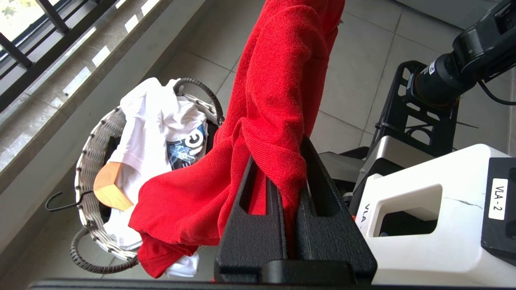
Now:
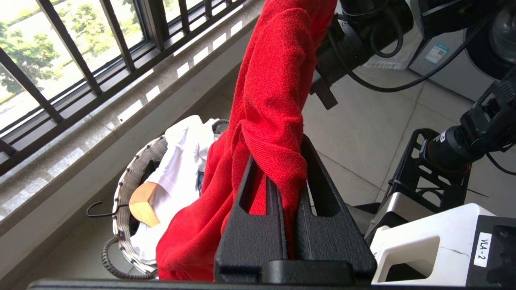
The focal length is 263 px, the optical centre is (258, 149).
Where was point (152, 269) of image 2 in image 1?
[134, 254]
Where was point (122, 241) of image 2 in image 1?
[94, 231]
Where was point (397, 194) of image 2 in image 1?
[386, 138]
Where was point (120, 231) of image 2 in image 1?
[89, 221]
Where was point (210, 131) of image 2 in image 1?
[172, 94]
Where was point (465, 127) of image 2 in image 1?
[457, 53]
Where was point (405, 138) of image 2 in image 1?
[386, 74]
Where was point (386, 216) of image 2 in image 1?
[377, 164]
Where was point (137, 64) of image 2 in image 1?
[69, 24]
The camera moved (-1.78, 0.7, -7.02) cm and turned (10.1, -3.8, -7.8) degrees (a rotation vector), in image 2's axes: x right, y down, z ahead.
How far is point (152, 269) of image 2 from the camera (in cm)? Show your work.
In image 1: (134, 254)
Lens distortion: small
With the camera's turn undone = (134, 254) rotated by (-10.1, 3.8, 7.8) degrees = (128, 289)
Parallax in x = 128 - 152 = -24 px
Pixels from centre = 128 - 258 = -130 px
Depth = (focal length * move right - pixels from centre * move ahead) / parallax = (263 * (-1.78) - (-130) * (-7.02)) / (-24) = (-468.14 - 912.6) / (-24) = -1380.74 / (-24) = 57.5 cm
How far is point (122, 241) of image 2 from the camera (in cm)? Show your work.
In image 1: (94, 231)
Lens distortion: small
With the camera's turn undone = (94, 231) rotated by (-10.1, 3.8, 7.8) degrees = (95, 257)
Parallax in x = 95 - 122 = -27 px
Pixels from centre = 95 - 258 = -163 px
Depth = (focal length * move right - pixels from centre * move ahead) / parallax = (263 * (-1.78) - (-163) * (-7.02)) / (-27) = (-468.14 - 1144.26) / (-27) = -1612.4 / (-27) = 59.7 cm
